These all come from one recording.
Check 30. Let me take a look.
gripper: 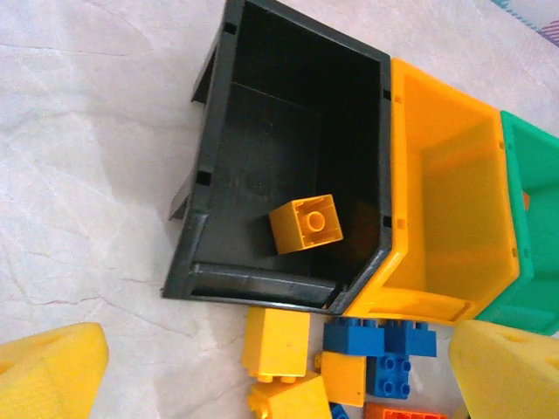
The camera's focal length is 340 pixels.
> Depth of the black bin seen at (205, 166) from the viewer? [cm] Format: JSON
{"result_cm": 16.4}
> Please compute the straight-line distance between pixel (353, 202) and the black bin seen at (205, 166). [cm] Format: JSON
{"result_cm": 10.6}
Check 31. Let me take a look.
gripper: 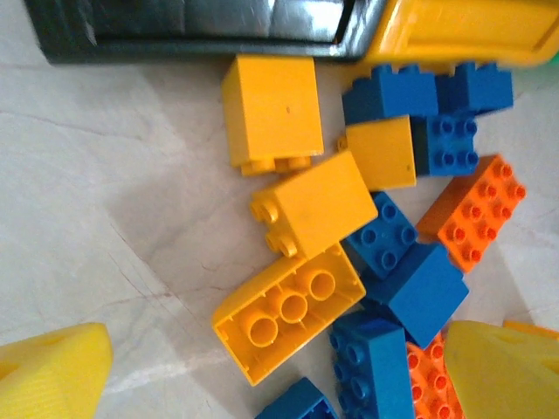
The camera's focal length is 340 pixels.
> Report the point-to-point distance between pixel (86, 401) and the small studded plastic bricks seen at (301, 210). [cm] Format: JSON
{"result_cm": 9.0}
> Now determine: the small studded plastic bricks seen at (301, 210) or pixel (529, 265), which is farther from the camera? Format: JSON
{"result": "pixel (529, 265)"}
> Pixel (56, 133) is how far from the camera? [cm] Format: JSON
{"result_cm": 13.3}
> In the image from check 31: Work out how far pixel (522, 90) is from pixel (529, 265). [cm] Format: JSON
{"result_cm": 11.7}
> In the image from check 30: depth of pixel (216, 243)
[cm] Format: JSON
{"result_cm": 23.6}
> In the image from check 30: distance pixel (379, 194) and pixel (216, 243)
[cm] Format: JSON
{"result_cm": 11.2}
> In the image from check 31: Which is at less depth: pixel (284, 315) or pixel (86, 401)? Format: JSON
{"result": "pixel (86, 401)"}
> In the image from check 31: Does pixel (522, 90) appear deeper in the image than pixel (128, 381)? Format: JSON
{"result": true}
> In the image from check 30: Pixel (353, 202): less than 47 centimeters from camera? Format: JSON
{"result": true}
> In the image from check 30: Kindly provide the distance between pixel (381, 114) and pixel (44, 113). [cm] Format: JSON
{"result_cm": 21.2}
